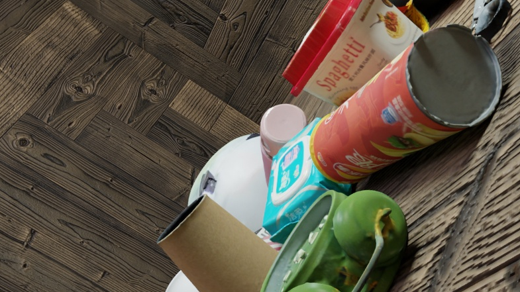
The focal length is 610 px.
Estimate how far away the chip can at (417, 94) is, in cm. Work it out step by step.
Edge pixels: (309, 149), (498, 60)
Physical size across the view ≈ 16.7 cm
Apparent size = √((498 − 309)² + (149 − 60)²) = 209 px
Depth = focal length × physical size / apparent size = 610 × 16.7 / 209 = 48.7 cm
